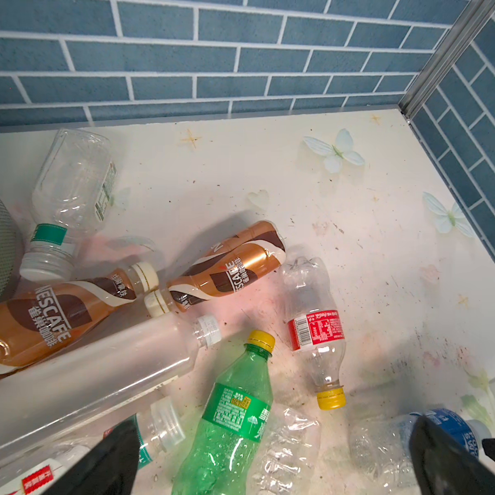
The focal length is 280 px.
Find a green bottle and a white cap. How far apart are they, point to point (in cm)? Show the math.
Green bottle: pixel (213, 471), depth ≈ 23.7 cm
White cap: pixel (208, 324), depth ≈ 29.0 cm
Difference across the image ≈ 10.9 cm
Depth difference = 29.0 - 23.7 = 5.3 cm
Total distance = √(difference across the image² + depth difference²) = √(10.9² + 5.3²) = 12.1 cm
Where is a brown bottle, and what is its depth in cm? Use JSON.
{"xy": [10, 335], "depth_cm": 22.8}
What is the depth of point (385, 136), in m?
0.559
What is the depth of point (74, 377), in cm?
23.2
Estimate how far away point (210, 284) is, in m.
0.307
